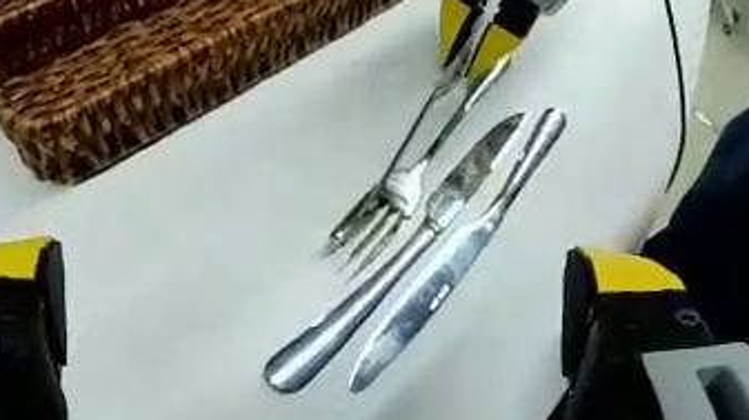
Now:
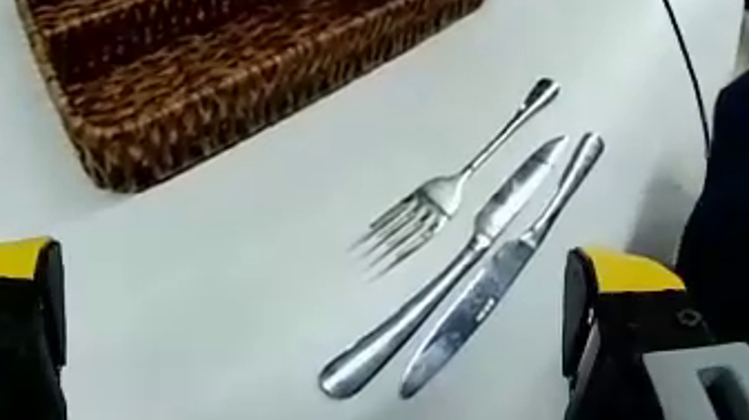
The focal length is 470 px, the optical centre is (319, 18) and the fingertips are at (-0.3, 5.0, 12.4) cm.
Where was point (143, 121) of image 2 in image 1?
[71, 110]
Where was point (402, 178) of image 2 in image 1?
[356, 163]
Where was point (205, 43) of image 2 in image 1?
[146, 29]
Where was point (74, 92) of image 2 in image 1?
[13, 85]
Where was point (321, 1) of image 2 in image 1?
out of view
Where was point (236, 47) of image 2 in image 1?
[176, 32]
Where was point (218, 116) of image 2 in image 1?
[151, 103]
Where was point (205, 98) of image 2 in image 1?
[134, 85]
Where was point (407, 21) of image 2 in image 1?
out of view
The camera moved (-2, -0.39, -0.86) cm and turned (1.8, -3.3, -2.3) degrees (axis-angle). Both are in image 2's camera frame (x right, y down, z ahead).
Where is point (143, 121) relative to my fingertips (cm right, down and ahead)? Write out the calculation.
In image 1: (71, 110)
Lens distortion: too large to triangulate
Depth by eye ≈ 19.1 cm
Right of the camera ≈ -7.6 cm
Down from the camera ≈ 4.4 cm
From the fingertips = (right, down, depth) − fingertips = (-7.6, 4.4, 19.1) − (-0.3, 5.0, 12.4) = (-7.3, -0.6, 6.7) cm
Would the fingertips close on that exact spot? no
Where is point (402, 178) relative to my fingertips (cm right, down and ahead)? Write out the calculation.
In image 1: (356, 163)
Lens distortion: too large to triangulate
Depth by eye ≈ 25.0 cm
Right of the camera ≈ 4.7 cm
Down from the camera ≈ 9.0 cm
From the fingertips = (right, down, depth) − fingertips = (4.7, 9.0, 25.0) − (-0.3, 5.0, 12.4) = (5.0, 4.0, 12.6) cm
Would the fingertips close on that exact spot? no
